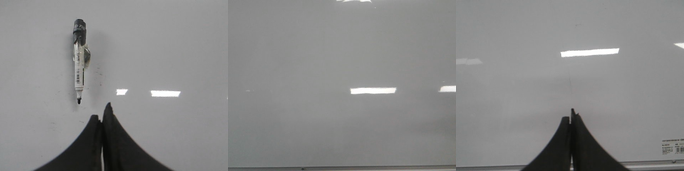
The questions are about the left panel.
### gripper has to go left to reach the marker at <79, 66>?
yes

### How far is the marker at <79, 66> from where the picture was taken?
30.6 centimetres

